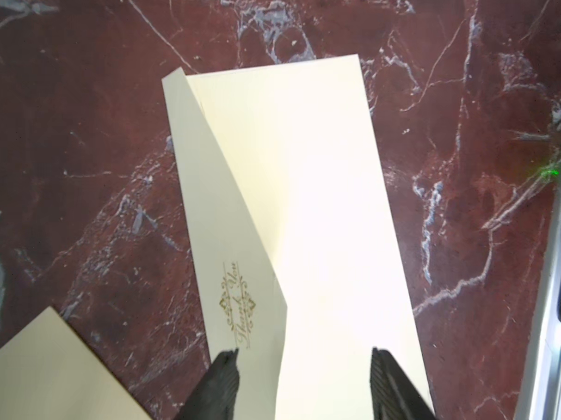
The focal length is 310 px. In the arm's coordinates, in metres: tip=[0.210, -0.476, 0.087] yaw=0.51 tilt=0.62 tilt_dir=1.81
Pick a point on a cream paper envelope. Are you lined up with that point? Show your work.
Cream paper envelope: pixel (271, 129)
Where the gripper would land if lowered vertically: (276, 306)
Offset right in the picture ~ -0.004 m
Offset up in the picture ~ 0.089 m
Picture right, in the arm's axes = (cos(yaw), sin(yaw)) = (cos(0.51), sin(0.51)) = (0.873, 0.488)
Picture up, in the arm's axes = (-sin(yaw), cos(yaw)) = (-0.488, 0.873)
Move = offset right * picture right + offset up * picture up = -0.004 * (0.873, 0.488) + 0.089 * (-0.488, 0.873) = (-0.047, 0.076) m
Target = tip + move = (0.210, -0.476) + (-0.047, 0.076) = (0.163, -0.400) m
Length of the move = sqrt((-0.047)**2 + 0.076**2) = 0.089 m
Lined up (within 0.02 m)? 0.089 >= 0.02, so no
